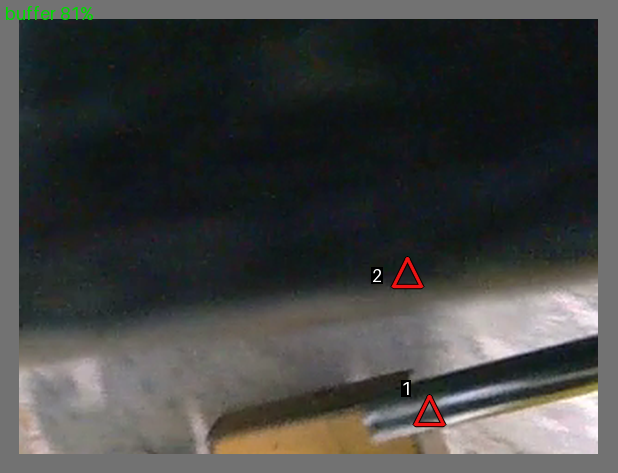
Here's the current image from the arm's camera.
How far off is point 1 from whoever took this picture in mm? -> 84 millimetres.
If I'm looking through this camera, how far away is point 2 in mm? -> 104 millimetres.
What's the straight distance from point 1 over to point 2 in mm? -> 25 millimetres.
